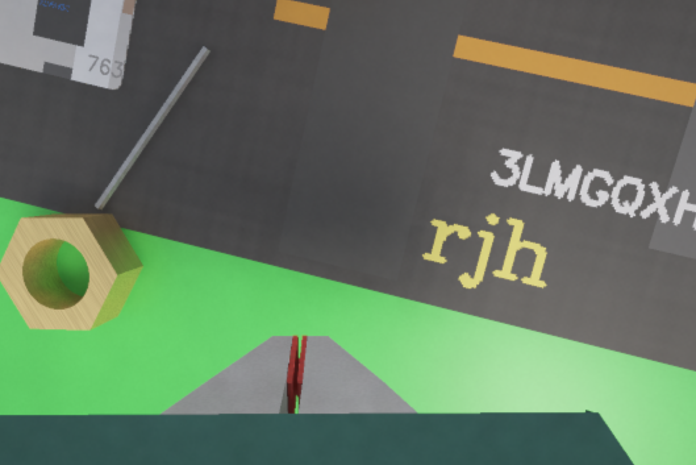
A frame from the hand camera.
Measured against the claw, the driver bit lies left.
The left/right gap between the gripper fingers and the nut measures 9.6 cm left.
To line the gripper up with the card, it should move 9.9 cm left and 9.0 cm up.
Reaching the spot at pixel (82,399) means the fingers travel 8.9 cm left, 5.3 cm down and 5.6 cm forward.
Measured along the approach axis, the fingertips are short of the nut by 5.7 cm.
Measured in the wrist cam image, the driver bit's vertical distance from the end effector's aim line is 4.9 cm up.
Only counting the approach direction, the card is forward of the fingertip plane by 8.8 cm.
